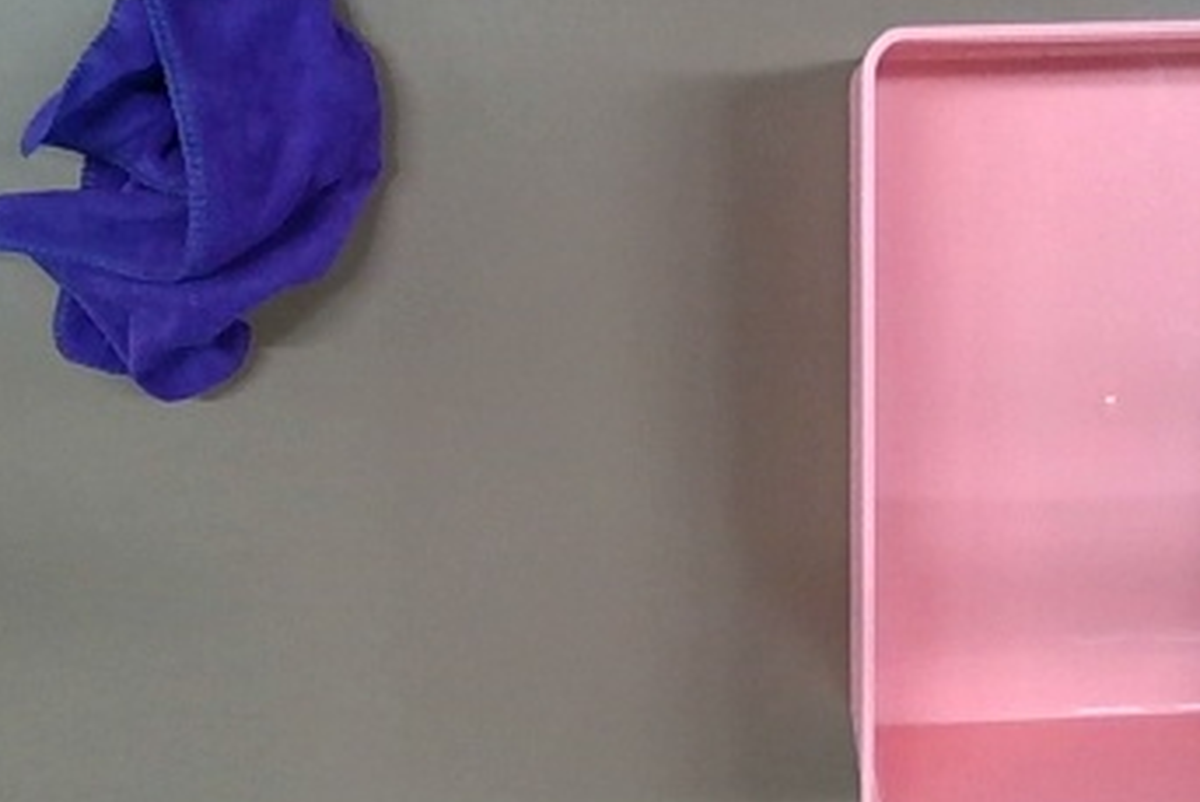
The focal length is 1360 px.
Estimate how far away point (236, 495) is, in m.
0.606
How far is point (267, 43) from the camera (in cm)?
52.9
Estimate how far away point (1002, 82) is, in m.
0.558
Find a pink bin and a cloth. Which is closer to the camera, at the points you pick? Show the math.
Pink bin: pixel (1198, 443), depth ≈ 59.8 cm
Cloth: pixel (197, 162), depth ≈ 51.0 cm
Compare the depths: 51.0 < 59.8
Answer: cloth
